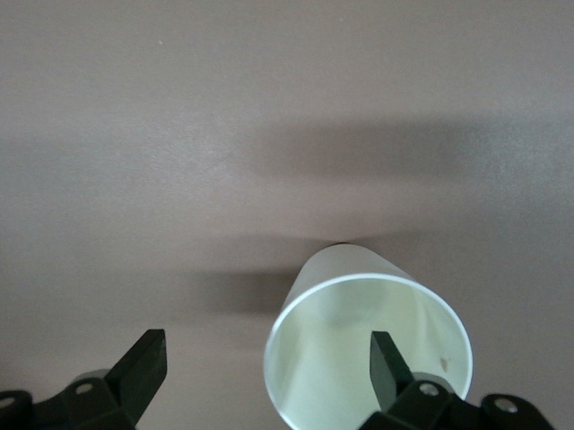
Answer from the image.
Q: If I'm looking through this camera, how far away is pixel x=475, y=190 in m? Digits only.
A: 0.198
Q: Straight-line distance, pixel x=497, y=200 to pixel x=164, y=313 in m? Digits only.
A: 0.211
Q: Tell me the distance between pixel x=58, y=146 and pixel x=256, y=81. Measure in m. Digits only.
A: 0.123
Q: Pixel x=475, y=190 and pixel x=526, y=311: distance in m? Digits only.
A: 0.082
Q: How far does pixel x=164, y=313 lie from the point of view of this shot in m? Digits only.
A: 0.219
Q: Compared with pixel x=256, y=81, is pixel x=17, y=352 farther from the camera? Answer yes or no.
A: yes
